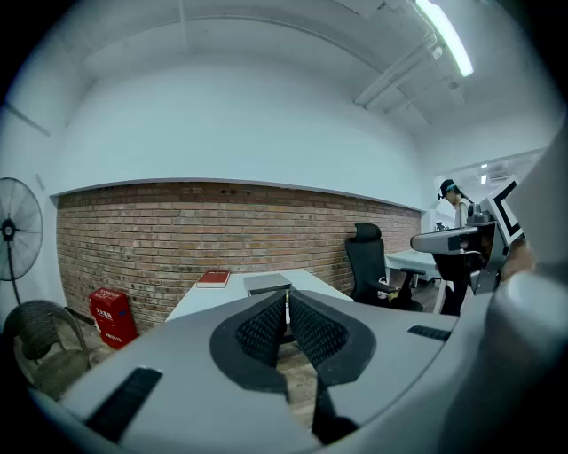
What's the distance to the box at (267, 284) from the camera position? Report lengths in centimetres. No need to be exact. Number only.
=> 66
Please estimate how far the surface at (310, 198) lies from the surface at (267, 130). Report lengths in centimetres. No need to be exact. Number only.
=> 64
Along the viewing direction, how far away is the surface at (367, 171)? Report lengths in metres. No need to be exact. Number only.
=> 1.20
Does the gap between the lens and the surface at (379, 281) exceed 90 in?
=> no
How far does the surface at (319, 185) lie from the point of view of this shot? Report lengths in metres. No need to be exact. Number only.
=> 1.01
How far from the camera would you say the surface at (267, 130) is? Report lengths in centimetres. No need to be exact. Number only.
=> 89
